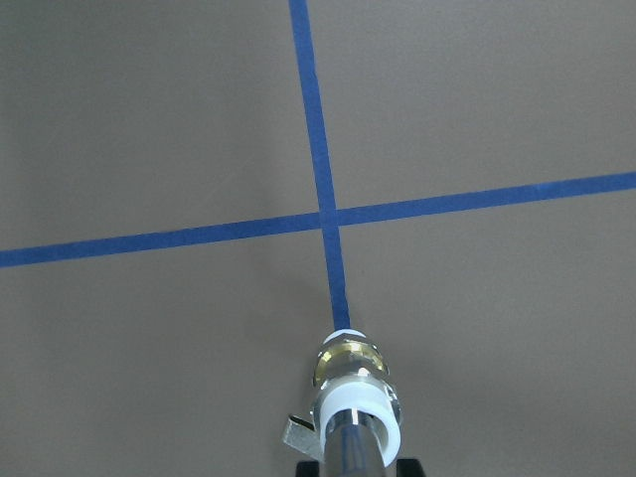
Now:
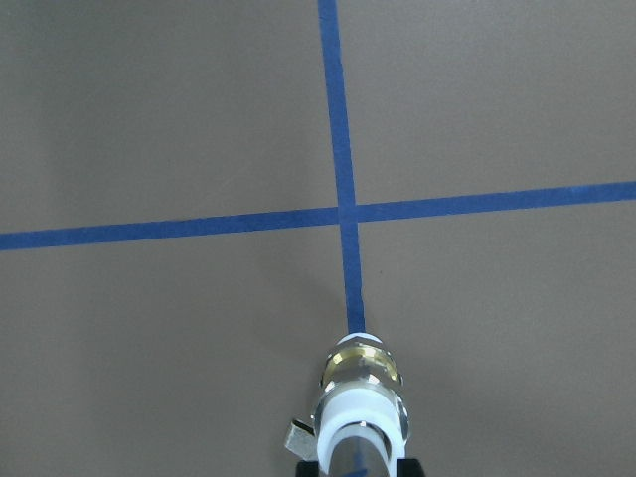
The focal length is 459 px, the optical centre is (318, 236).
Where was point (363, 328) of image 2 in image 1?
[348, 325]
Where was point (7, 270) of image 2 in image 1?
[1, 288]
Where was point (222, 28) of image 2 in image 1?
[199, 44]
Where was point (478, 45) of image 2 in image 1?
[445, 53]
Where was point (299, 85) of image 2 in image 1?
[277, 98]
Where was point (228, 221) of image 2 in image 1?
[214, 230]
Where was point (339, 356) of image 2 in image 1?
[329, 353]
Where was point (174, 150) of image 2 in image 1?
[159, 164]
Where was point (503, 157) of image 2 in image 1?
[472, 159]
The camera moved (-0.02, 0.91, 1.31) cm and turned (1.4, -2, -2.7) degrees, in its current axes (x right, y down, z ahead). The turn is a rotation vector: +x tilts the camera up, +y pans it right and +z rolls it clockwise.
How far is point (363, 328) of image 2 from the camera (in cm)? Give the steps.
In image 1: (348, 325)
Lens distortion: small
With the camera's turn undone = (348, 325) rotated by (-1.4, 2, 2.7) degrees = (360, 339)
Shift in y = 339 − 328 = 11 px
Pixels from centre = 339 − 236 = 103 px
Depth = (focal length × move down − pixels from centre × move ahead) / shift = (459 × 0.91 − 103 × 1.31) / 11 = (417.69 − 134.93) / 11 = 282.76 / 11 = 25.7 cm
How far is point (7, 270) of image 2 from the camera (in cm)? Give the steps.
In image 1: (1, 288)
Lens distortion: small
With the camera's turn undone = (1, 288) rotated by (-1.4, 2, 2.7) degrees = (21, 284)
Shift in x = 21 − 7 = 14 px
Pixels from centre = 21 − 318 = -297 px
Depth = (focal length × move right − pixels from centre × move ahead) / shift = (459 × (-0.02) − (-297) × 1.31) / 14 = (-9.18 − (-389.07)) / 14 = 379.89 / 14 = 27.1 cm
